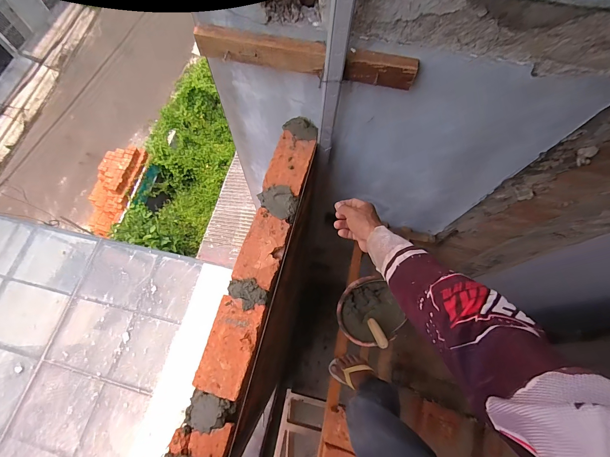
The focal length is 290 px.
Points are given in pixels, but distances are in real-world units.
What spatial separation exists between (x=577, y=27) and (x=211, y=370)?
889mm

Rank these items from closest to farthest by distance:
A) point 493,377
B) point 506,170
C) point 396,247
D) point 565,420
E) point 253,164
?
point 565,420, point 493,377, point 396,247, point 506,170, point 253,164

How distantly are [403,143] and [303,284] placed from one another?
81.59 inches

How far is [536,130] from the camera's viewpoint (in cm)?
65.8

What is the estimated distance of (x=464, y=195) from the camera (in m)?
1.005

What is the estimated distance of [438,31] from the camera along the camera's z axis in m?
0.524

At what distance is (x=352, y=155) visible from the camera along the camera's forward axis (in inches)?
36.90

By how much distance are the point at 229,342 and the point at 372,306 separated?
2.045 feet

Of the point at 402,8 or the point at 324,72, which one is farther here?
the point at 324,72

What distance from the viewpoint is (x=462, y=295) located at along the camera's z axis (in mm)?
372

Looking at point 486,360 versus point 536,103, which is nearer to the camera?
point 486,360

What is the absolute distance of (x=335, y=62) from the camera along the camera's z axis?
0.563m

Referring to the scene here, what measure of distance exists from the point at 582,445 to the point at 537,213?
3.369 ft

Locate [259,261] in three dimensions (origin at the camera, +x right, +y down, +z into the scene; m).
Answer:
(-0.106, 0.079, 0.691)

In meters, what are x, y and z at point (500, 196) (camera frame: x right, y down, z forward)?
(0.627, -0.102, 0.944)

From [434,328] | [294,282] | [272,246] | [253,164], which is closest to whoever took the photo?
[434,328]

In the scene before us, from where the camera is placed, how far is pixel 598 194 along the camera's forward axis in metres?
0.842

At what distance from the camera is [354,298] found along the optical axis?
1095 mm

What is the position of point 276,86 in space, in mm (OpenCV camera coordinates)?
(-72, -357, 738)

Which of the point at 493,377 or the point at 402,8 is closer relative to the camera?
the point at 493,377

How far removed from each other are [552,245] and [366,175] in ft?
2.915

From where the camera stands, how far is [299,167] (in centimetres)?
78.2

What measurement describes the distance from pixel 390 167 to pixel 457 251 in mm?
729
